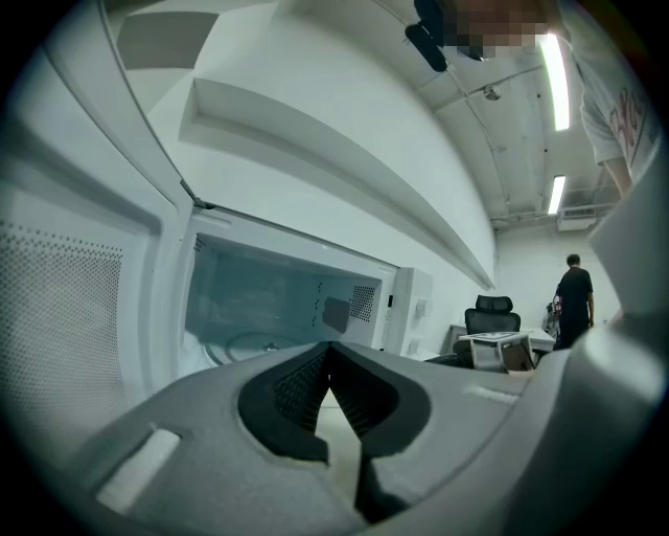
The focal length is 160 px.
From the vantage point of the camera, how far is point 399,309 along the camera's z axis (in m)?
0.279

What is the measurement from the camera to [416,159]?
2.430 feet

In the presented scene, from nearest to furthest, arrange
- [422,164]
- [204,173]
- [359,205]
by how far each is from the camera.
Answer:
[204,173]
[359,205]
[422,164]

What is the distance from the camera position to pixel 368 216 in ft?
2.423

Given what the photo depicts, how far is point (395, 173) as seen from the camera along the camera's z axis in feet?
2.021

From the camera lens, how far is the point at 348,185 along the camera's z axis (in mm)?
682

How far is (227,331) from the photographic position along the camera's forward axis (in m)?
0.318

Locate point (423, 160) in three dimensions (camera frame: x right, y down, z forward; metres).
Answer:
(0.582, -0.659, 0.797)

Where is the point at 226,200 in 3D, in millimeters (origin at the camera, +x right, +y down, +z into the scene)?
(-335, -209, 429)

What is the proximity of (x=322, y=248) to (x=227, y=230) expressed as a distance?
0.389ft

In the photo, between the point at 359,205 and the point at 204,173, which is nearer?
the point at 204,173

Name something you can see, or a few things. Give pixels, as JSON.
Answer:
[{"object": "person", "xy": [574, 305]}, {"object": "office chair", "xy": [491, 313]}]

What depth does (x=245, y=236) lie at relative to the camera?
16.0 centimetres

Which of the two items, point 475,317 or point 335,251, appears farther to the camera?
point 475,317

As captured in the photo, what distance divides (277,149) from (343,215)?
0.380 metres

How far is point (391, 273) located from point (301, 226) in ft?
1.271

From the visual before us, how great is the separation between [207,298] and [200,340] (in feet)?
0.418

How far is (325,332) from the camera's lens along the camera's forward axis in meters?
0.398
